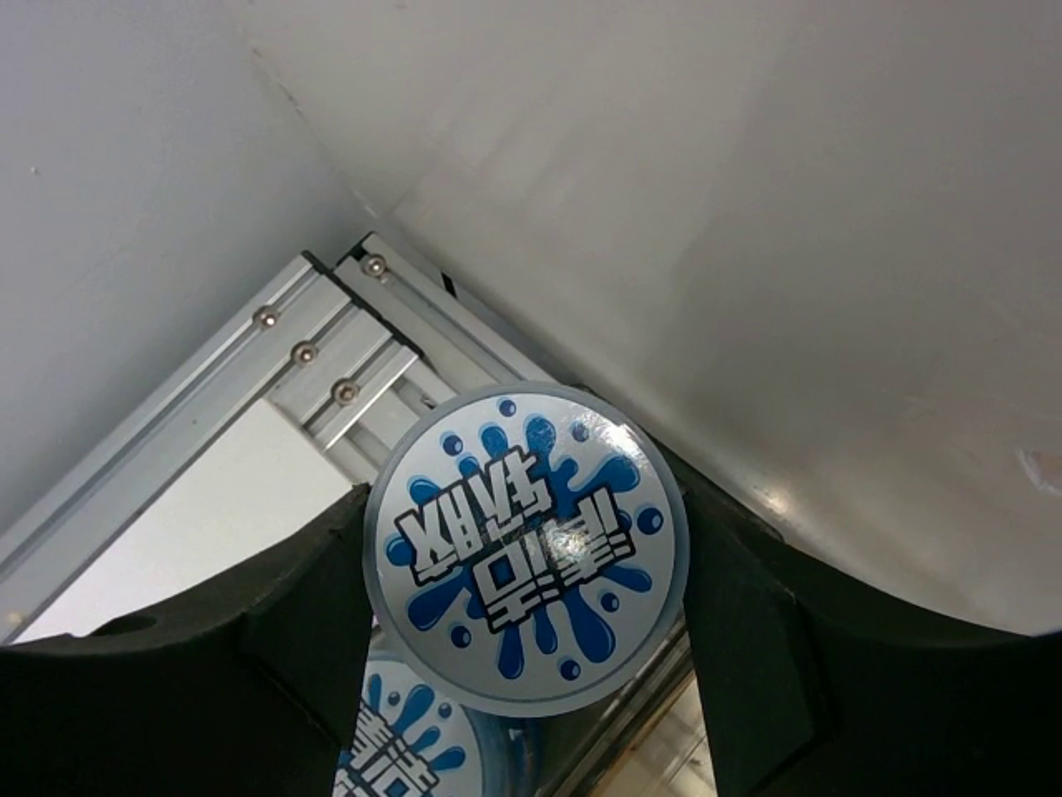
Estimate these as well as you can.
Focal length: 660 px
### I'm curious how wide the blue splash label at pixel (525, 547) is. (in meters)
Somewhere near 0.057m.

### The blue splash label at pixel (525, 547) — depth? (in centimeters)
Close to 11.8cm.

